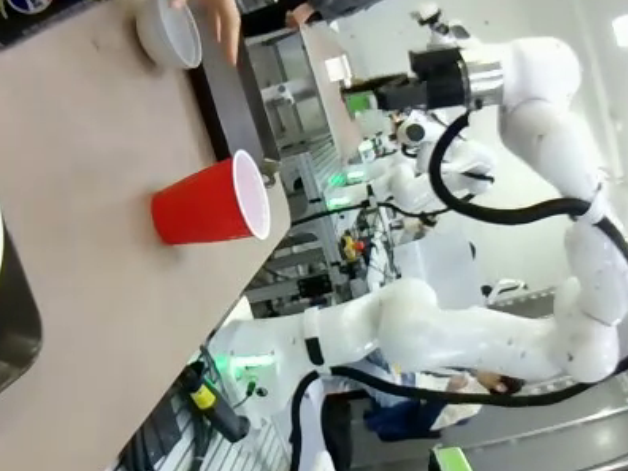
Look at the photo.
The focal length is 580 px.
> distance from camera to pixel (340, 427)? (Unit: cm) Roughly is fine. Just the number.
342
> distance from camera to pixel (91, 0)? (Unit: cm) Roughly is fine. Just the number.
38
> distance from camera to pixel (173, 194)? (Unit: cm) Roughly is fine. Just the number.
62
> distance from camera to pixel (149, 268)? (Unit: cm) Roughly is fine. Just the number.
60
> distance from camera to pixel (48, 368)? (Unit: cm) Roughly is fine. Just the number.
41
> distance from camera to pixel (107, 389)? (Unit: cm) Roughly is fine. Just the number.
47
